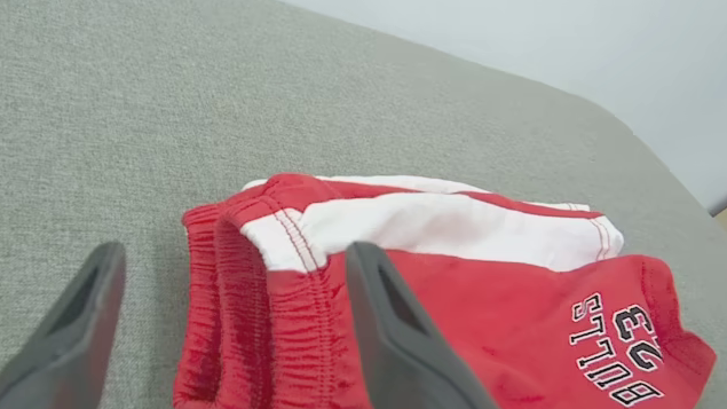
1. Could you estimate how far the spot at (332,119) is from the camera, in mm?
333 millimetres, roughly.
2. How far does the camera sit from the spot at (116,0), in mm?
Its depth is about 301 millimetres.
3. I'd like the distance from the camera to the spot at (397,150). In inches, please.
The camera is 13.9 inches from the spot at (397,150).
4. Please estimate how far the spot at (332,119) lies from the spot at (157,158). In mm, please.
Around 128 millimetres.
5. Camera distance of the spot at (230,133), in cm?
Roughly 27.0 centimetres from the viewpoint.
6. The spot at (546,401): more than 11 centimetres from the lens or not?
Yep.
